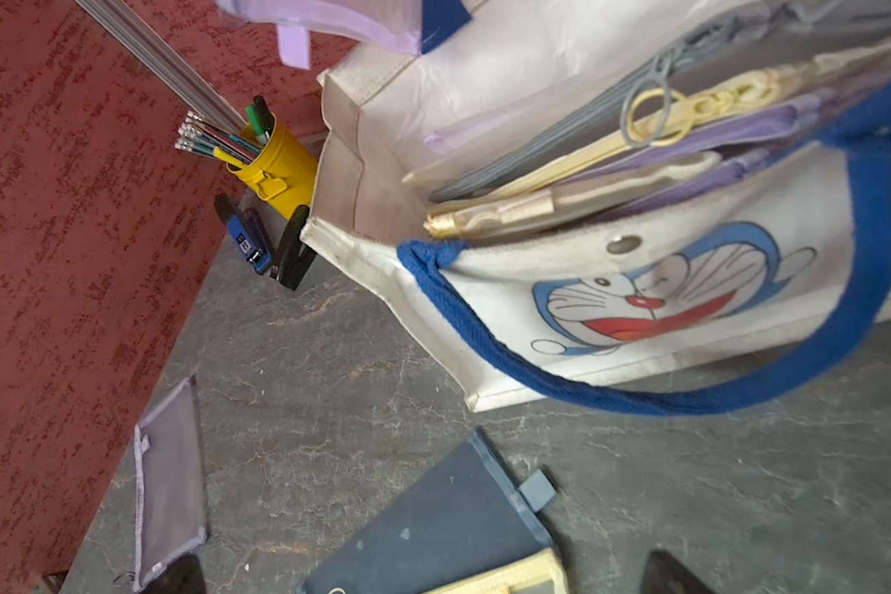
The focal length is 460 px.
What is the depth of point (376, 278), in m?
0.260
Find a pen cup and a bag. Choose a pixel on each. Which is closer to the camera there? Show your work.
Pen cup: pixel (278, 175), depth ≈ 60.6 cm
Bag: pixel (808, 252), depth ≈ 21.5 cm
Compare the depths: 21.5 < 60.6
Closer: bag
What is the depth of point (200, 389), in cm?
64.7
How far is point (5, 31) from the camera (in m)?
0.596
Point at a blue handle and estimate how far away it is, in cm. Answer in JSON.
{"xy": [872, 129], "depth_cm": 13.3}
